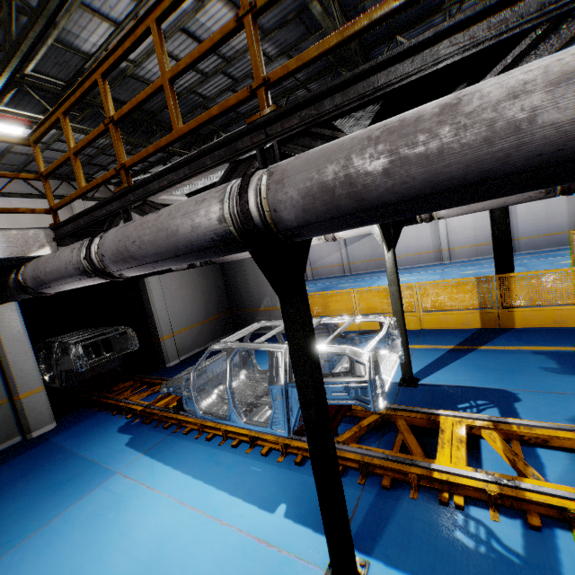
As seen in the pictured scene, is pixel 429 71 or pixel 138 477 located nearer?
pixel 429 71

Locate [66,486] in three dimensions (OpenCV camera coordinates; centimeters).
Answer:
(-375, 337, 486)

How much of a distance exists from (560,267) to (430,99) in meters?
16.6

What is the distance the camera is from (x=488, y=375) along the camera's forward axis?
5.75 meters

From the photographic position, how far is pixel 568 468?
3455 millimetres

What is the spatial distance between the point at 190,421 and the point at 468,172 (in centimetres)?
645

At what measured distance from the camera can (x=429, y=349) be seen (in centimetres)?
752

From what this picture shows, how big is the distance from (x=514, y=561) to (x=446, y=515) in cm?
63

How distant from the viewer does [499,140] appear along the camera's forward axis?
1097mm

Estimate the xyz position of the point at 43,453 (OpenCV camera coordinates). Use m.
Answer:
(-5.13, 3.48, 6.04)

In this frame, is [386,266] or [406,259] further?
[406,259]

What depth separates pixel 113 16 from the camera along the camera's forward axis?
6.60m

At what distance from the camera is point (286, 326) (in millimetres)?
2451

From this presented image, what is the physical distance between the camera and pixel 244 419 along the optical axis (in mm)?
4723

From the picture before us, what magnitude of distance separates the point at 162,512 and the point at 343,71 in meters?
12.5

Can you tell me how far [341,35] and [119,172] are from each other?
8.99ft

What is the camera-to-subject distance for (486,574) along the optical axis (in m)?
2.59

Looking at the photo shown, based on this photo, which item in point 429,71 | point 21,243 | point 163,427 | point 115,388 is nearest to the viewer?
point 429,71

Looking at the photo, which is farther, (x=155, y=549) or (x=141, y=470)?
(x=141, y=470)

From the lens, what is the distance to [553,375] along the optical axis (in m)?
5.34

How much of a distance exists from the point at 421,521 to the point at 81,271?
14.9 ft

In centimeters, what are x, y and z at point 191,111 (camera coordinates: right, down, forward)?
(-368, -675, 1105)

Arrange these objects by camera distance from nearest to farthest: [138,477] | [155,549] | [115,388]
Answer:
[155,549]
[138,477]
[115,388]
